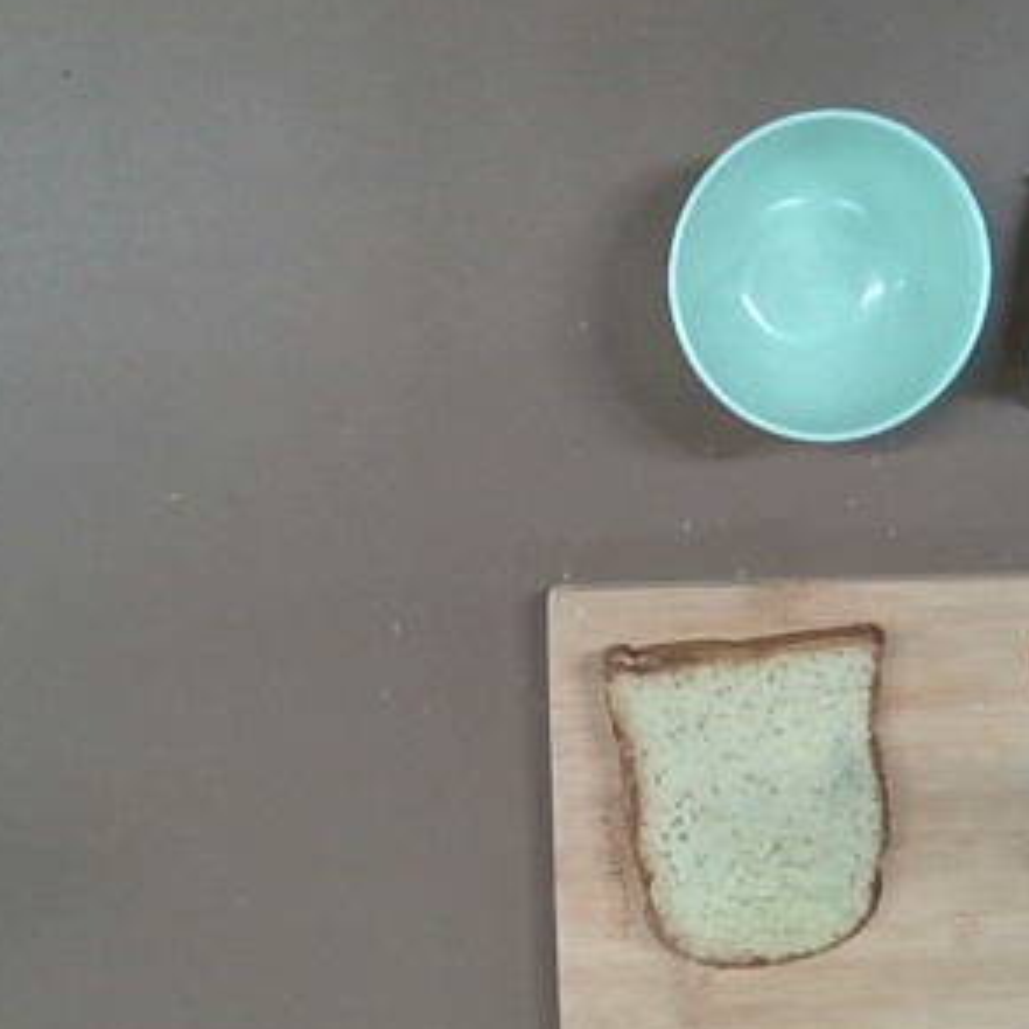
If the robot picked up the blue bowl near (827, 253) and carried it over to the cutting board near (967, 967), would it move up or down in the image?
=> down
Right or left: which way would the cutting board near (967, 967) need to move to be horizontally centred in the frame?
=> left
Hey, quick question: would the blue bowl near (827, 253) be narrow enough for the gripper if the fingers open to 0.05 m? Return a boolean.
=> false
